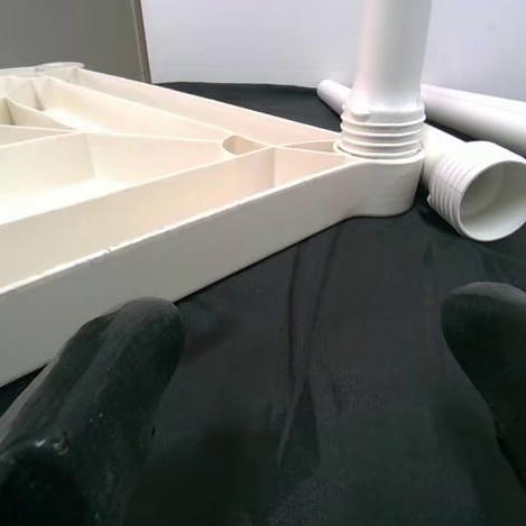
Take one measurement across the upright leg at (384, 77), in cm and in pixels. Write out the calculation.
Real size ≈ 3.3 cm
Edges: (355, 75), (420, 81)
Size in pixels = √((420 − 355)² + (81 − 75)²) = 65 px
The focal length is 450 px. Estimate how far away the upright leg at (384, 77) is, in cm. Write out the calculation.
Depth = focal length × real size / size in pixels = 450 × 3.3 / 65 = 22.8 cm
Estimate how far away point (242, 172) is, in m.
0.24
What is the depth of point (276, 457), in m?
0.12
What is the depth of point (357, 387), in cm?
14.5
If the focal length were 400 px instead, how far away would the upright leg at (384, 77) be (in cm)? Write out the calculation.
Depth = focal length × real size / size in pixels = 400 × 3.3 / 65 = 20.3 cm
